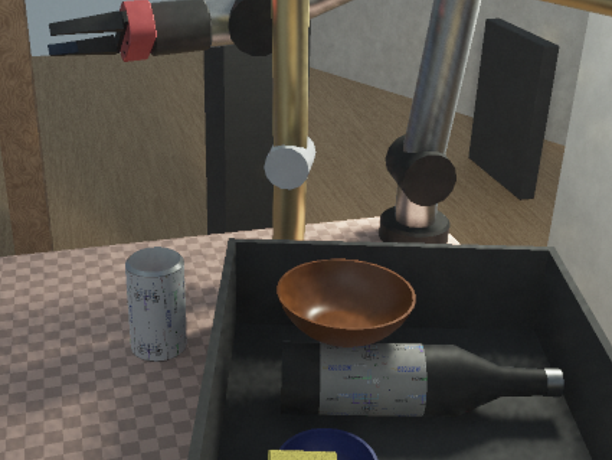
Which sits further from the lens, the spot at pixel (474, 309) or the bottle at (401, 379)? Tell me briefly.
The spot at pixel (474, 309) is the more distant one.
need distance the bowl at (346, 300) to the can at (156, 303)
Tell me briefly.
It comes to 215 millimetres.
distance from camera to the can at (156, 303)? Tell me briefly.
I'd estimate 911 millimetres.
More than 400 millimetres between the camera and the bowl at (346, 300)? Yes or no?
yes
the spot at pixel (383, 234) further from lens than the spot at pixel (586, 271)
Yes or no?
no
